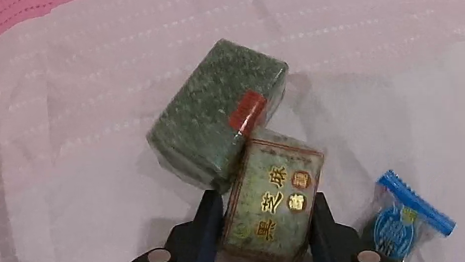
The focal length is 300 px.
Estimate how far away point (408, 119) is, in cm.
14.9
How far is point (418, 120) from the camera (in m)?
0.149
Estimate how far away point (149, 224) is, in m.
0.120
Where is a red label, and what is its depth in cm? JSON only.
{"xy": [251, 106], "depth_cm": 11.9}
